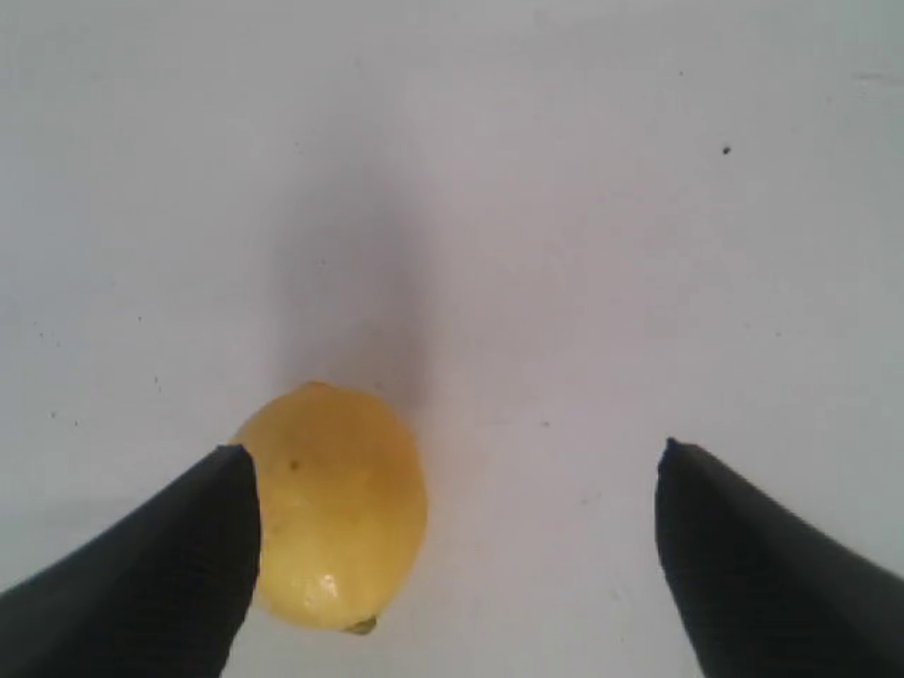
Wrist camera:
<question>up or down in the cam view to aim at the small round yellow lemon near [341, 500]
a: up
b: down</question>
<answer>b</answer>
<question>How far does the arm still need to advance before the fingertips are even with the small round yellow lemon near [341, 500]?
a: 11 mm
b: 36 mm
c: 20 mm</question>
<answer>b</answer>
<question>Please say if the small round yellow lemon near [341, 500] is on the left or right of the tool.
a: right
b: left</question>
<answer>b</answer>
